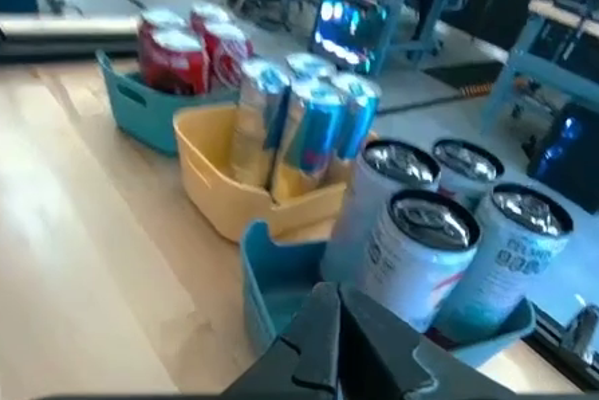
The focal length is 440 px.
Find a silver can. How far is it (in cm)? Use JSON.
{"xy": [422, 243], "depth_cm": 23.8}
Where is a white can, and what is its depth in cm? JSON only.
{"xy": [395, 165], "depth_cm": 28.7}
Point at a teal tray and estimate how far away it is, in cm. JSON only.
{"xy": [145, 108], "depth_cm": 47.3}
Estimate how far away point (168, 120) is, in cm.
47.2
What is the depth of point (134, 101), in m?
0.479
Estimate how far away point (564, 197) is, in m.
2.558
